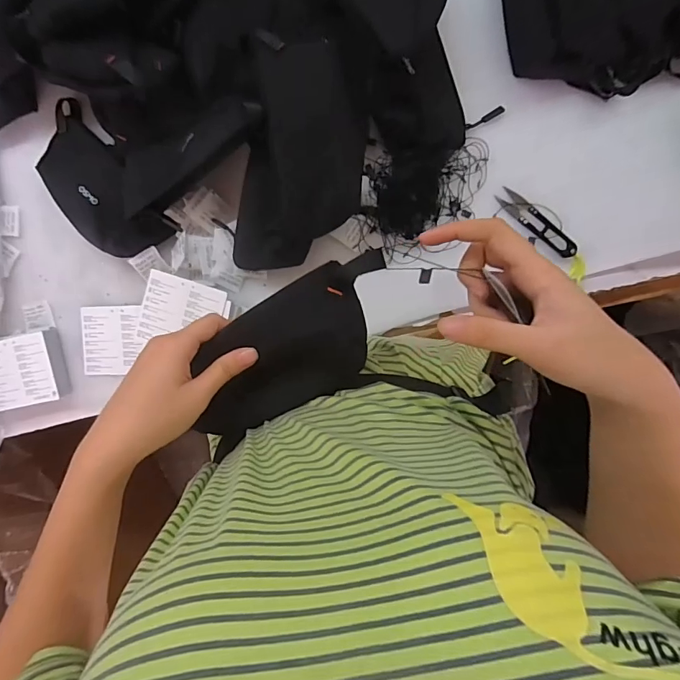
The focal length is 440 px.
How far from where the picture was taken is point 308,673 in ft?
0.571

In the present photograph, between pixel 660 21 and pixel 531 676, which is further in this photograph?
pixel 660 21

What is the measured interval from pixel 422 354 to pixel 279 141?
25.0 cm

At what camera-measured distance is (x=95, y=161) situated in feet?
1.606

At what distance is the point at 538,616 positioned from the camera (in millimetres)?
182

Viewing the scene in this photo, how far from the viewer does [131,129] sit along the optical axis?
1.547 ft

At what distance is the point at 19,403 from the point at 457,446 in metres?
0.550

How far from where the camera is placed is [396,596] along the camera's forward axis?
0.632ft

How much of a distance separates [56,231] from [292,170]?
32.1 cm

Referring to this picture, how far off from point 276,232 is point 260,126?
110 millimetres

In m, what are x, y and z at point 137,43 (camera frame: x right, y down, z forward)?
(-0.215, -0.315, 0.427)

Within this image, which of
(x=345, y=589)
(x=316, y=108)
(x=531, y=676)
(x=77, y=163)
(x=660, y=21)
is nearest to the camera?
(x=531, y=676)

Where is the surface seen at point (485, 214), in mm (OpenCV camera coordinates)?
(160, -144, 511)

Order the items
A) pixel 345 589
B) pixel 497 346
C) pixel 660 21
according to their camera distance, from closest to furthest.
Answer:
pixel 345 589
pixel 497 346
pixel 660 21

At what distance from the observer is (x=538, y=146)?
507mm

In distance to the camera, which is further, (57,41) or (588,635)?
(57,41)

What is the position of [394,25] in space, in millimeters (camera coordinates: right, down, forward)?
(50, -303, 414)

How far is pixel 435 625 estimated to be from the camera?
0.183 metres

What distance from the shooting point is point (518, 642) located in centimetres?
17.8

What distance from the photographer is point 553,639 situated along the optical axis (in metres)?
0.177

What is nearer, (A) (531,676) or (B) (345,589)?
(A) (531,676)

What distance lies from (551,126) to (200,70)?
39.0 centimetres

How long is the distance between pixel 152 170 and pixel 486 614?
501mm
